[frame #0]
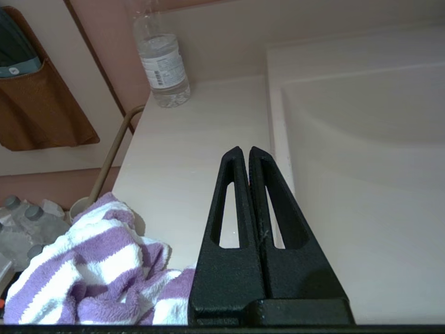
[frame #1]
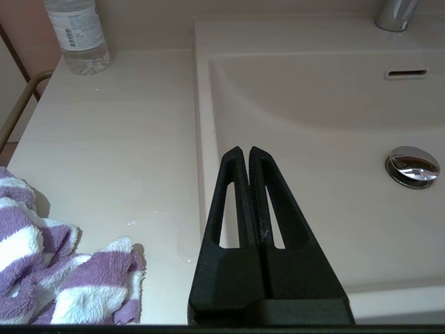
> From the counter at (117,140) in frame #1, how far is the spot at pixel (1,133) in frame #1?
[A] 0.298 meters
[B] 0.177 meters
[B]
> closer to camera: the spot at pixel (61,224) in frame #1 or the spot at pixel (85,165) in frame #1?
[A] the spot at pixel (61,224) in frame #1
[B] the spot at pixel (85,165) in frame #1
[A]
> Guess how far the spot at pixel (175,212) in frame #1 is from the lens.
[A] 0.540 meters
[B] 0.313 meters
[B]
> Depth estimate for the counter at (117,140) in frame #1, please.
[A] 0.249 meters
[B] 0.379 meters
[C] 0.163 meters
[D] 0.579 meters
[B]
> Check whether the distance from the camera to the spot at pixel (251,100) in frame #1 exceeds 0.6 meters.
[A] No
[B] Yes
[A]
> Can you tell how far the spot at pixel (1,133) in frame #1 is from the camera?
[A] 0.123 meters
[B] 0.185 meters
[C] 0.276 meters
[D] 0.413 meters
[D]
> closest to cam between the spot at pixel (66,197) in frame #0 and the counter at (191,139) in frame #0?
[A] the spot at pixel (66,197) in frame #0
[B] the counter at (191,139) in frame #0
[B]
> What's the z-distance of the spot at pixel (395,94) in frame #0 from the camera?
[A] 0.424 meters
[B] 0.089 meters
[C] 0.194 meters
[A]
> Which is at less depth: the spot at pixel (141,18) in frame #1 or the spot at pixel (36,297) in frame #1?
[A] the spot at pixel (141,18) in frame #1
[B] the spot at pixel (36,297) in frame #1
[B]
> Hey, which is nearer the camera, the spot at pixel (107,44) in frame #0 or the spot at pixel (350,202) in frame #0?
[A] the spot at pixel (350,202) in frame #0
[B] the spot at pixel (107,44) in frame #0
[A]
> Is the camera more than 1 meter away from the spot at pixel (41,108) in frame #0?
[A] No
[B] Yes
[A]
